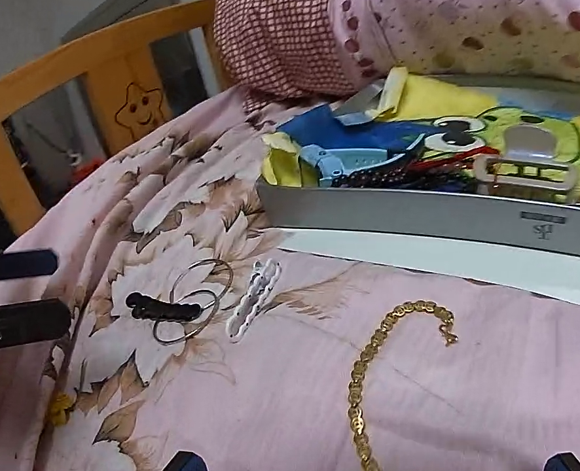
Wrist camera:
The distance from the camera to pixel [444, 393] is 135 millimetres.
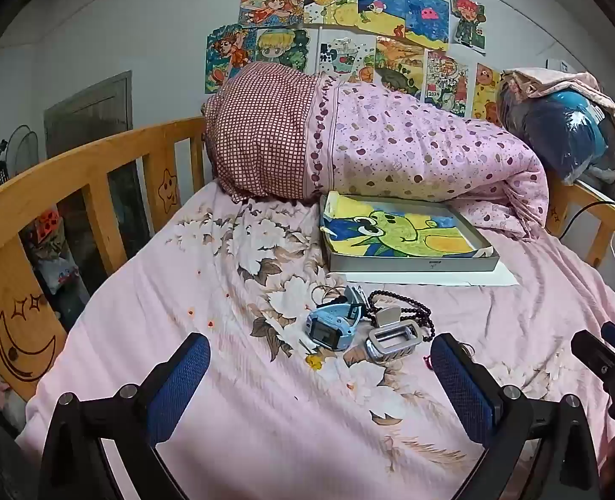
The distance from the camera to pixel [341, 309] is 324 millimetres.
